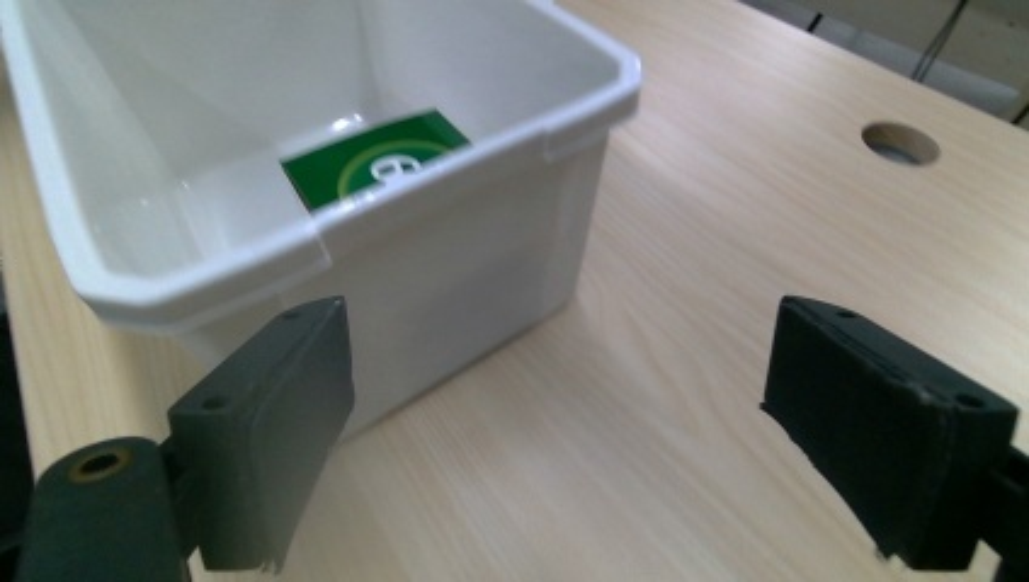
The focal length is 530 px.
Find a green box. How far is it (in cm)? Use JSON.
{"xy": [377, 158], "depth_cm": 22.1}
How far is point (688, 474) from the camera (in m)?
0.220
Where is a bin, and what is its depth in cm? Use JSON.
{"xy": [425, 255], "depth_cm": 17.4}
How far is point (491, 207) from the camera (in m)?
0.177
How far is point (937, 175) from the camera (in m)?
0.330
